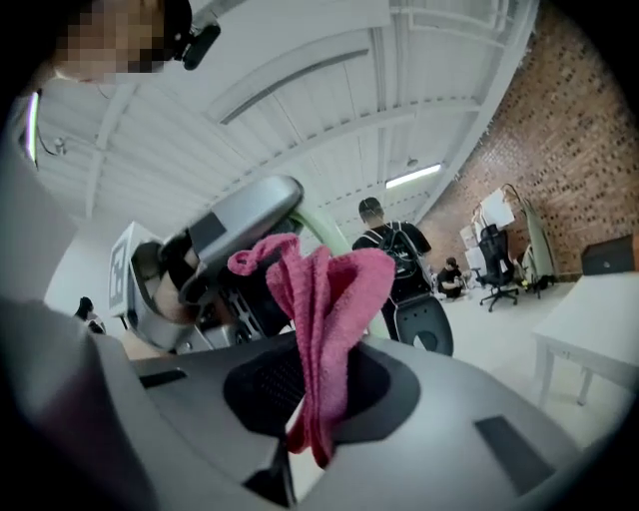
point (427, 168) vs point (342, 202) closest:
Point (427, 168).
distance from camera to point (457, 236):
10.2 ft.
point (212, 202)/point (429, 195) farther from lens:
Point (429, 195).
measured depth of point (289, 124):
4.6 ft.
